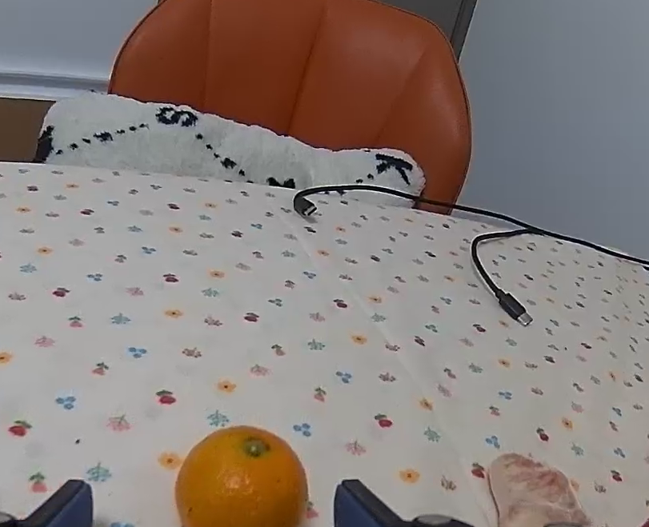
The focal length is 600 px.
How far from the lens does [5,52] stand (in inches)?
52.12

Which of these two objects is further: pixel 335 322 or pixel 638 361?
pixel 638 361

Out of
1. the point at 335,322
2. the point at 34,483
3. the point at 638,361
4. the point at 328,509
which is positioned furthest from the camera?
the point at 638,361

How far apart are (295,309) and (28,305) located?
129mm

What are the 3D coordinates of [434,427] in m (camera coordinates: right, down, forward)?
(0.049, 0.069, 0.247)

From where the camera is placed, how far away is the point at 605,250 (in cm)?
57.9

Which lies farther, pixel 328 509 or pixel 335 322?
pixel 335 322

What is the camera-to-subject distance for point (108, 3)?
136.6cm

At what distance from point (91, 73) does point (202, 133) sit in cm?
93.3

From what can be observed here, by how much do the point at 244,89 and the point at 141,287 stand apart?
1.906 feet

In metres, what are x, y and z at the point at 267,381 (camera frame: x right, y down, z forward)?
(-0.023, 0.048, 0.240)

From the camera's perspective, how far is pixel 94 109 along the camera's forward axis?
0.674 m

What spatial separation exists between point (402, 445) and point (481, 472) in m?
0.037

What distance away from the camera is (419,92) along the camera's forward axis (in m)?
0.778

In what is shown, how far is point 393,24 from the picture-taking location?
2.628ft

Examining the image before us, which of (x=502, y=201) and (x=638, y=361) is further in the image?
(x=502, y=201)

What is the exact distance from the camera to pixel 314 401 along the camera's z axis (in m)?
0.237

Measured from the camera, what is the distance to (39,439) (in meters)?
0.174

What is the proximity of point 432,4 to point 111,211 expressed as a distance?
5.129ft

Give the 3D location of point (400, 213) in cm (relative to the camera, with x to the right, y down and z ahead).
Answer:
(6.0, -4.0, 46.9)

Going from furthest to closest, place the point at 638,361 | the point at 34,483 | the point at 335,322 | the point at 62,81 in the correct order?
the point at 62,81
the point at 638,361
the point at 335,322
the point at 34,483

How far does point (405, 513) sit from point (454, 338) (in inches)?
5.48

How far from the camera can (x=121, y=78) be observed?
2.342ft
